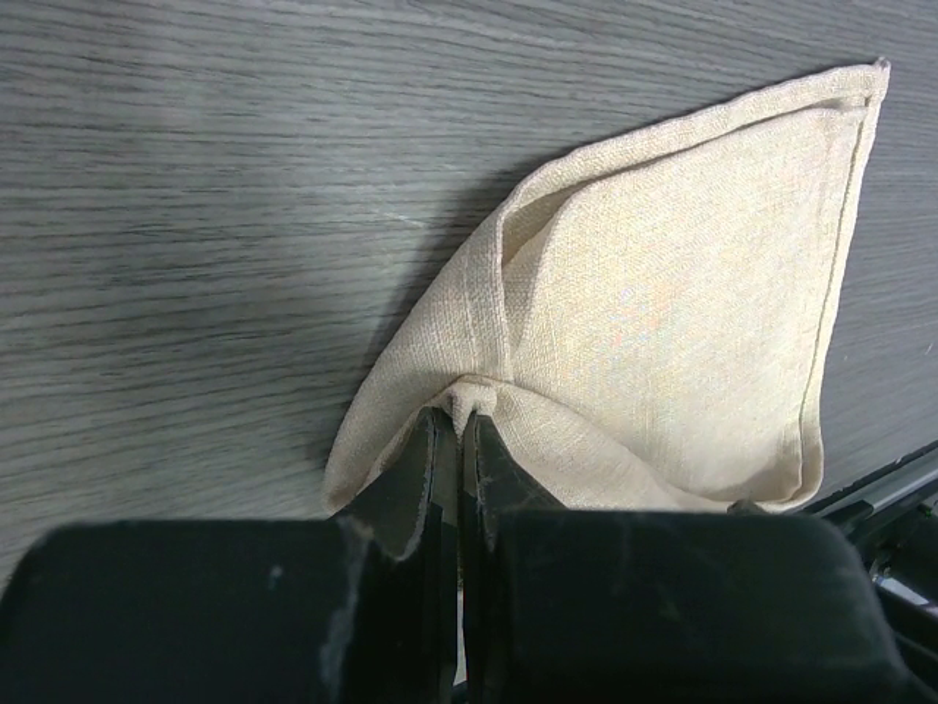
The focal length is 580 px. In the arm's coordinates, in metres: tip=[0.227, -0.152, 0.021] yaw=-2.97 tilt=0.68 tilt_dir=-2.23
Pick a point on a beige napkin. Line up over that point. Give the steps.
Beige napkin: at (633, 316)
Spot straight below the gripper: (435, 405)
Gap right in the picture ≈ 0.071 m
Gap up in the picture ≈ 0.013 m
Picture right, in the arm's axes = (cos(yaw), sin(yaw)) = (cos(-2.97), sin(-2.97)) = (-0.985, -0.171)
Picture up, in the arm's axes = (-sin(yaw), cos(yaw)) = (0.171, -0.985)
Move = gap right · picture right + gap up · picture up = 0.071 · (-0.985, -0.171) + 0.013 · (0.171, -0.985) = (-0.068, -0.025) m
New position = tip + move = (0.227, -0.152) + (-0.068, -0.025) = (0.159, -0.177) m
Length of the move = √((-0.068)² + (-0.025)²) = 0.072 m
Lined up before moving (within 0.02 m)? 0.072 ≥ 0.02, so no
